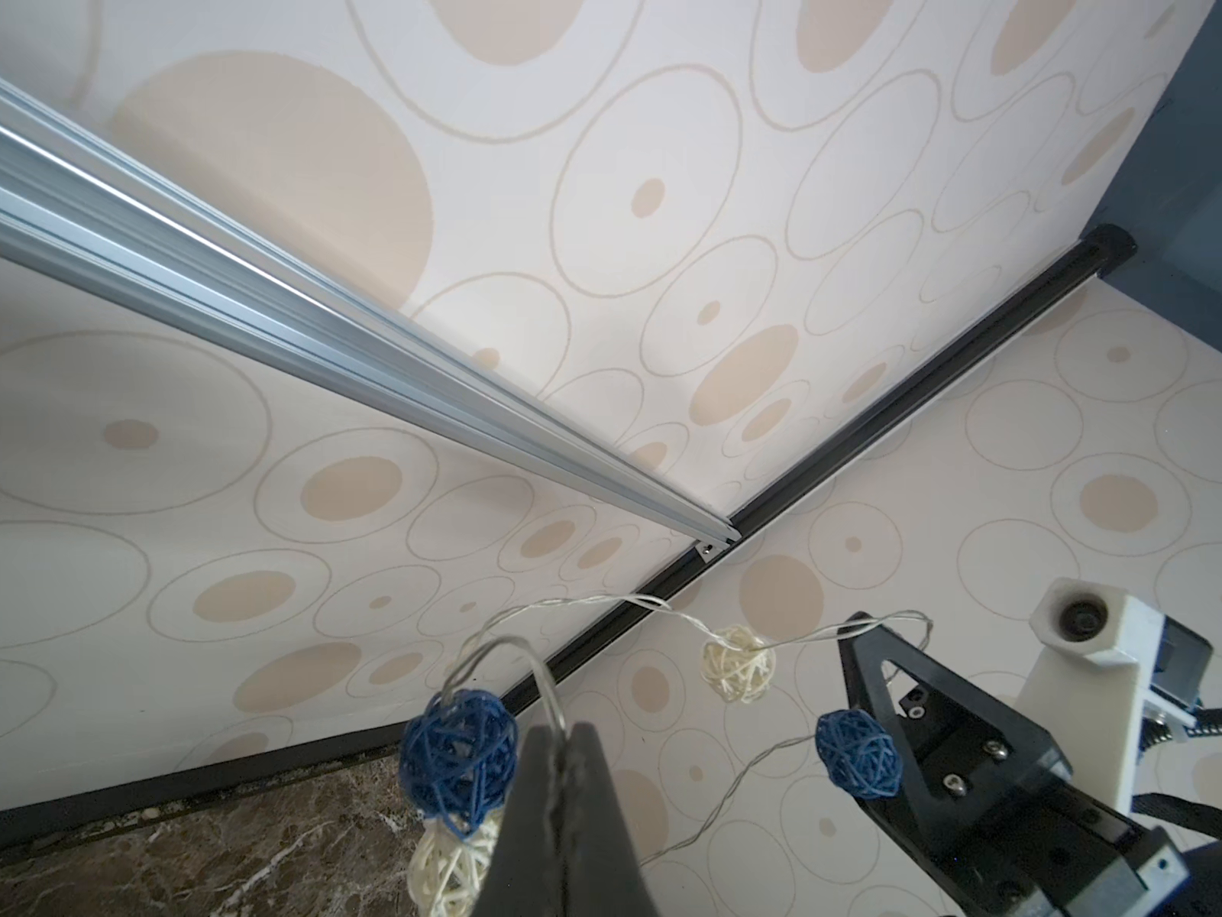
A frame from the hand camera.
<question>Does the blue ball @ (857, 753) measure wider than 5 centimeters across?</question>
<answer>Nope.</answer>
